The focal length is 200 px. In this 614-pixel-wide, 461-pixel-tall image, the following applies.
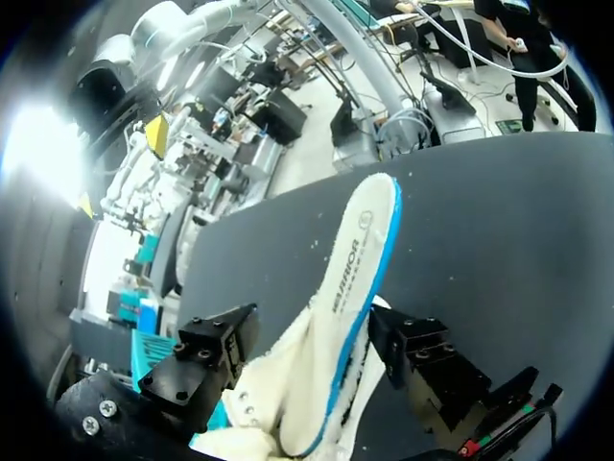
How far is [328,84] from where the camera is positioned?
2.25 m

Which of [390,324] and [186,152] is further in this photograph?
[186,152]

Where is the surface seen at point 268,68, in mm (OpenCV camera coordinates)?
(-795, -2985, 2640)

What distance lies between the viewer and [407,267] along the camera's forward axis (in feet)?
0.56

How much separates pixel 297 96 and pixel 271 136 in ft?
4.63

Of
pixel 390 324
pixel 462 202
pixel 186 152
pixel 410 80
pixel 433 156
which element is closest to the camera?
pixel 390 324

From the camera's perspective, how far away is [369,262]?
9.9 centimetres

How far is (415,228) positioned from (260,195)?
183.7cm

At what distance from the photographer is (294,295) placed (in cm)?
24.5

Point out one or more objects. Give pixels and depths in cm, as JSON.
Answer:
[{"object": "insole", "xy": [361, 249], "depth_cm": 10.9}]

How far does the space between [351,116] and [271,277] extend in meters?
1.04

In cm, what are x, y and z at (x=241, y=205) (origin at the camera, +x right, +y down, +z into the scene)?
(-76.7, -33.4, 207.2)

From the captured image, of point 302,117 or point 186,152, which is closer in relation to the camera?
point 302,117

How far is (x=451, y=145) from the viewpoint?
175 millimetres

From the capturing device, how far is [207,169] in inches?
129.84

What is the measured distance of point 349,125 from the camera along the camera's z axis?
3.145ft

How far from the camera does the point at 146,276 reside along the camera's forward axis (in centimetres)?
369.7

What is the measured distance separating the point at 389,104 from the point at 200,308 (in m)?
1.06
